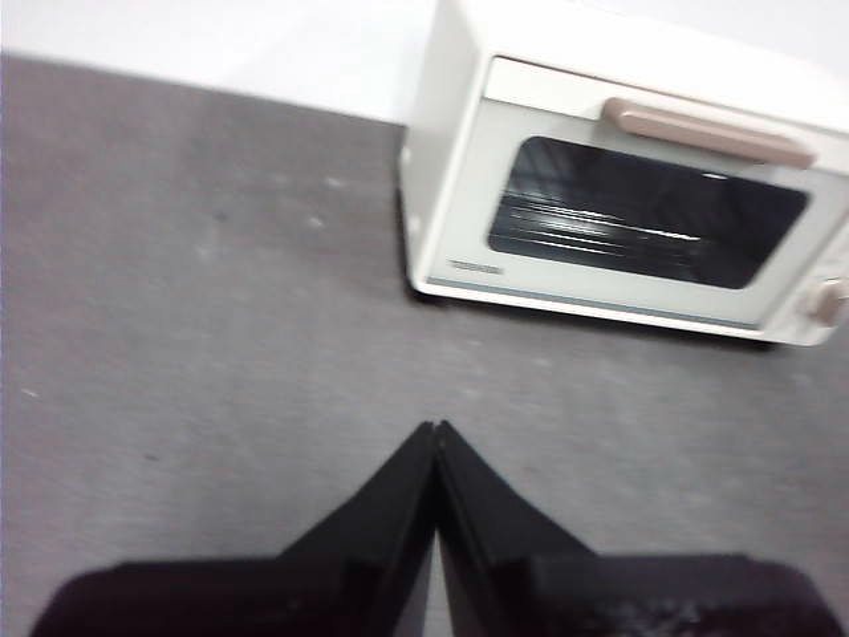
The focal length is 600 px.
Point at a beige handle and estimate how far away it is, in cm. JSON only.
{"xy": [634, 118], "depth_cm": 34.5}
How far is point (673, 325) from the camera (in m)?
0.49
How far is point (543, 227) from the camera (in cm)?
42.3
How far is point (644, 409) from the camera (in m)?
0.45
